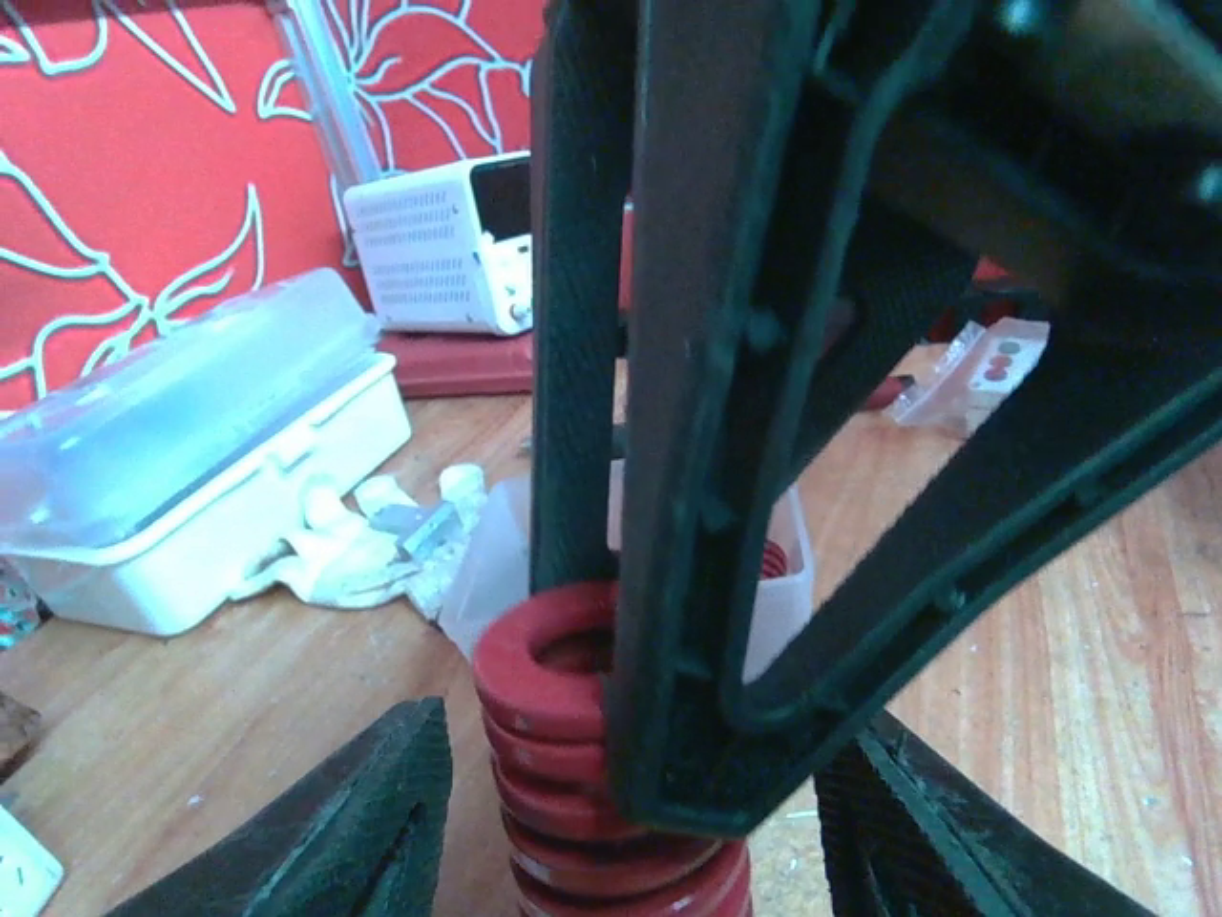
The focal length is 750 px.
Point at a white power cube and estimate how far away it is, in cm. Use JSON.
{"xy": [440, 234], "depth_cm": 63.8}
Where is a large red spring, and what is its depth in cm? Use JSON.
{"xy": [579, 860], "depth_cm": 7.5}
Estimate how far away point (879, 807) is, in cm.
7.0
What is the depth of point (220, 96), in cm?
65.3
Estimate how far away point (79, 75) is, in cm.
55.6
